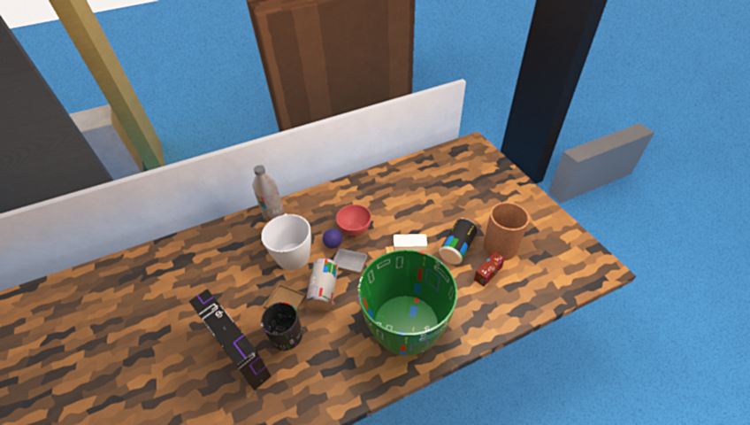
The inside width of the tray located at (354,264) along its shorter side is 2.3 inches.
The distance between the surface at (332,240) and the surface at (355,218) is 5.0 inches.
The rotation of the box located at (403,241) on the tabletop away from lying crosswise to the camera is 0 deg.
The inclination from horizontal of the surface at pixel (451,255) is 89 deg.
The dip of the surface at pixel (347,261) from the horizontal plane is 0 deg.
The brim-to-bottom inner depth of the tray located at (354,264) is 0.6 inches.
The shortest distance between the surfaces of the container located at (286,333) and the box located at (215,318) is 1.6 inches.
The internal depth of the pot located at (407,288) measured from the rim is 6.2 inches.
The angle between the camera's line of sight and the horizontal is 47 deg.
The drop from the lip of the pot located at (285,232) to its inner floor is 4.0 inches.
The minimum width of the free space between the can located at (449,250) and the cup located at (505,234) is 0.9 inches.
